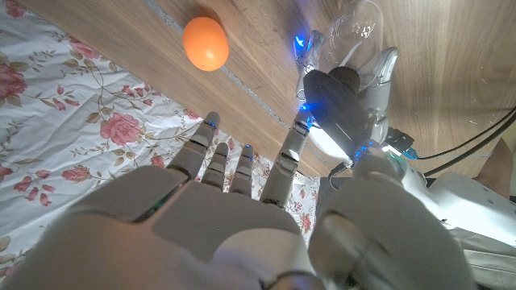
Can you estimate how wide the orange at (205, 40) actually is in millimeters?
Answer: 69 millimeters
How far is the orange at (205, 40) from me, looking through this camera in millimeters?
Answer: 276 millimeters
